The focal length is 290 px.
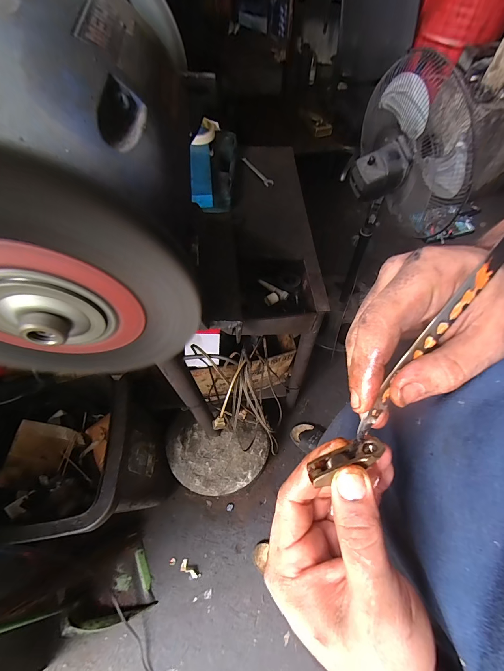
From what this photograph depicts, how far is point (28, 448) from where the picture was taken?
2.977 feet

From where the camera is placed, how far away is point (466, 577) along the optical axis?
15.3cm

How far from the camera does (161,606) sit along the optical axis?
1017mm

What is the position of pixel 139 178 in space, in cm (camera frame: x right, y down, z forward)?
(-6.0, -8.4, 18.2)

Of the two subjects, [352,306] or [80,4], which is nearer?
[80,4]

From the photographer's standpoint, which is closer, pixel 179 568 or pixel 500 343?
pixel 500 343

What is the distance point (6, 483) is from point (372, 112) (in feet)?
5.35

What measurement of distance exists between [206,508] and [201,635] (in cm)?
42.3

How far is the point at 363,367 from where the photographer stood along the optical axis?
13.5cm

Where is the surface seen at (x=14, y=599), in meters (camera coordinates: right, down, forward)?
(-0.620, 0.708, 0.766)

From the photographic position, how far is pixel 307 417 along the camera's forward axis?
1342 millimetres

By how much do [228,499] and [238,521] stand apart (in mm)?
95

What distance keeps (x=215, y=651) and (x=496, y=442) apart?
4.429 ft

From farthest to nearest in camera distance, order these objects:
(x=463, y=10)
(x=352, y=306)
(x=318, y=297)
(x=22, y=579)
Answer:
(x=463, y=10) > (x=352, y=306) > (x=22, y=579) > (x=318, y=297)

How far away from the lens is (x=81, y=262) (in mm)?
139

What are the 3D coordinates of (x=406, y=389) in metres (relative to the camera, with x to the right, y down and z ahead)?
(0.079, 0.029, 0.139)

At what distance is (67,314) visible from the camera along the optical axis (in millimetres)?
159

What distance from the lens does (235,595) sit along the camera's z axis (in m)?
1.01

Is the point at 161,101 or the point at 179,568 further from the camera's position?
the point at 179,568

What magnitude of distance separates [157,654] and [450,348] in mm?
1465

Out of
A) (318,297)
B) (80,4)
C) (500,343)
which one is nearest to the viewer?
(500,343)

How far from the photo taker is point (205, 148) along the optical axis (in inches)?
32.43

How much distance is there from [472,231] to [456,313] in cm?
242.2
